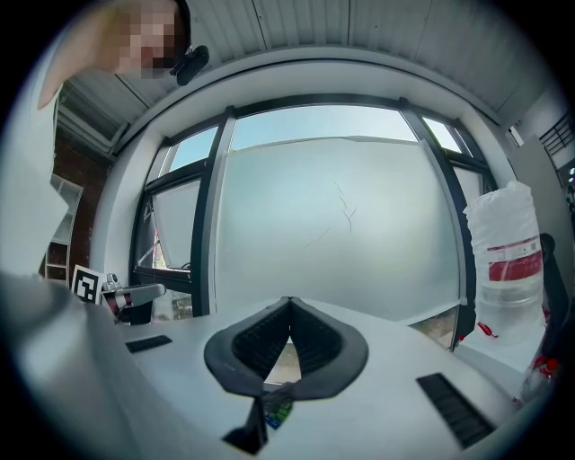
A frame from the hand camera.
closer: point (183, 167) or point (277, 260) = point (277, 260)
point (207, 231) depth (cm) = 71.7
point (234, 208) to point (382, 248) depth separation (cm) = 14.8
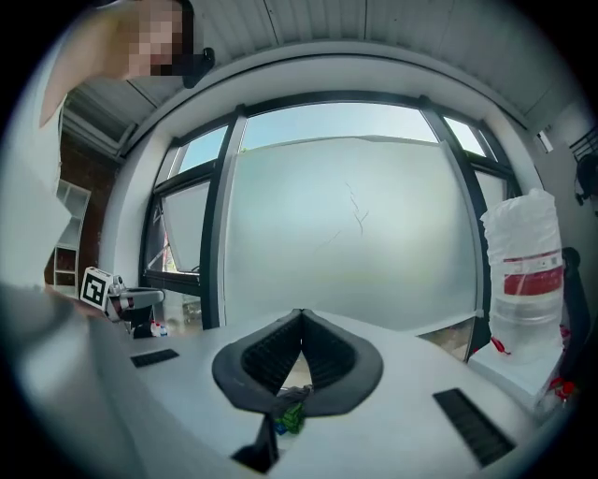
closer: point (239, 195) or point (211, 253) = point (211, 253)
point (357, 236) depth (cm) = 70.9
